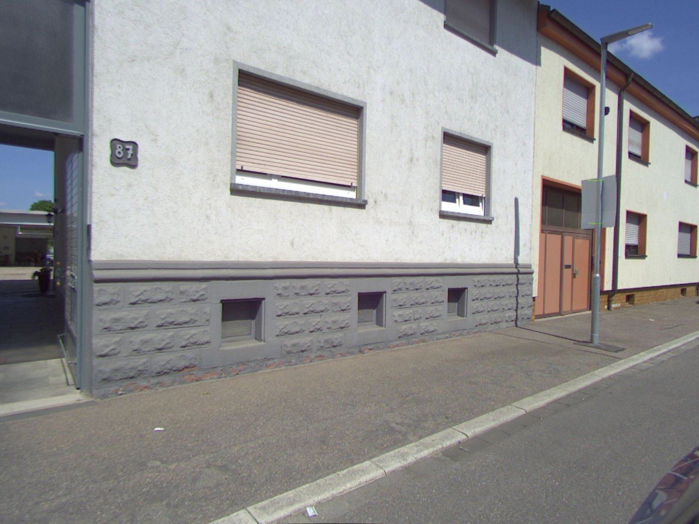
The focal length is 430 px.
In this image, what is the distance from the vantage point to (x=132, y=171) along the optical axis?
429 centimetres

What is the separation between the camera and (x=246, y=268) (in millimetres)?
5033

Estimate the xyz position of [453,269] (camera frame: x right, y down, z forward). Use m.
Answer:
(1.78, 0.12, 7.54)

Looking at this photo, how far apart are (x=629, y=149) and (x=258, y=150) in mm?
11904

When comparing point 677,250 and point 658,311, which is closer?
point 658,311

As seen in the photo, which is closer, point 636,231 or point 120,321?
point 120,321

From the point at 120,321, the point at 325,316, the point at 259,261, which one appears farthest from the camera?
the point at 325,316

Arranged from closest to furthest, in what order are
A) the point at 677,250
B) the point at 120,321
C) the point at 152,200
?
the point at 120,321
the point at 152,200
the point at 677,250

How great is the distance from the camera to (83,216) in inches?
166

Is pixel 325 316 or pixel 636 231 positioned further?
pixel 636 231

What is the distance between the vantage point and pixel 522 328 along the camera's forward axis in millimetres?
8622

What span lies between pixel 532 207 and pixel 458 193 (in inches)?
91.9

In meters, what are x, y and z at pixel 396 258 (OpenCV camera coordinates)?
(0.72, -0.05, 6.78)

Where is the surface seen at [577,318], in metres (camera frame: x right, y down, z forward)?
(5.27, 1.26, 10.24)

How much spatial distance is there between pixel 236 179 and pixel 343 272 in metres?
1.88

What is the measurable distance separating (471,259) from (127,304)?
586 centimetres

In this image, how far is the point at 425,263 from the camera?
7.15m

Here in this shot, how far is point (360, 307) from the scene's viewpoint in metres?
6.41

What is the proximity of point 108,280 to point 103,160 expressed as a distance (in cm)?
113

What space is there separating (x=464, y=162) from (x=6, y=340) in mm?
7860

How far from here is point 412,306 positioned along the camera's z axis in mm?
6897

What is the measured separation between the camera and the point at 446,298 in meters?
7.37

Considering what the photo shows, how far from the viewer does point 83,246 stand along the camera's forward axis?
13.9ft
